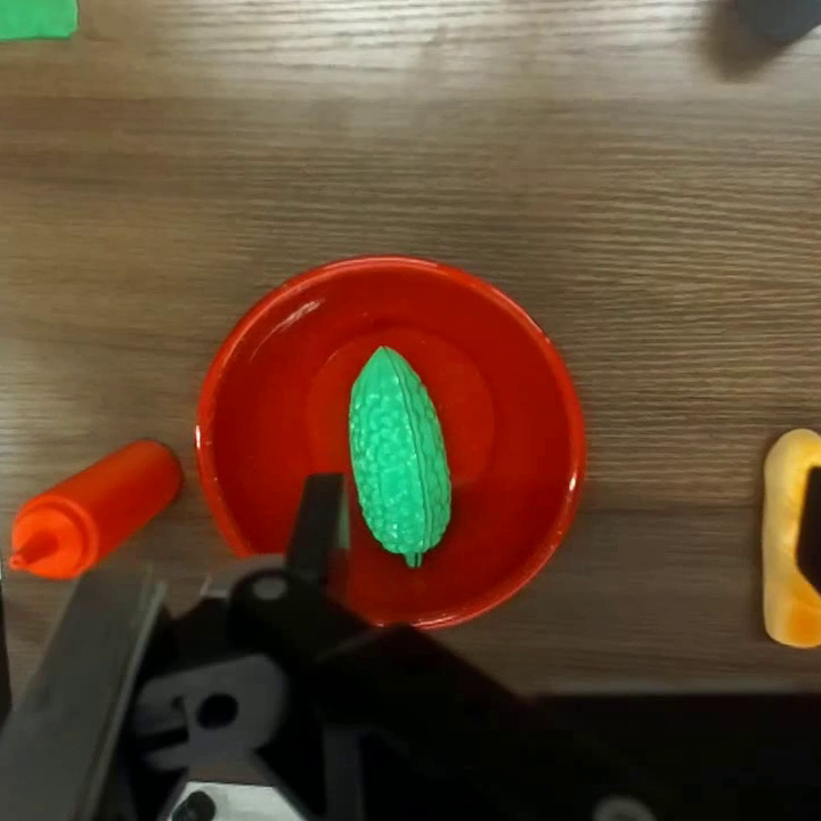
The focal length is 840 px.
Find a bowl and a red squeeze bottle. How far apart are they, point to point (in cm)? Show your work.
Bowl: pixel (522, 429), depth ≈ 37.0 cm
Red squeeze bottle: pixel (113, 497), depth ≈ 34.4 cm
Gap in the image plane ≈ 17.3 cm
Depth gap = 37.0 - 34.4 = 2.6 cm
Total distance = √(gap in the image plane² + depth gap²) = √(17.3² + 2.6²) = 17.5 cm
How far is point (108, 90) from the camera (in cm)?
37.3
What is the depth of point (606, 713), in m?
0.094
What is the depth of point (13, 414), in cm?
40.9
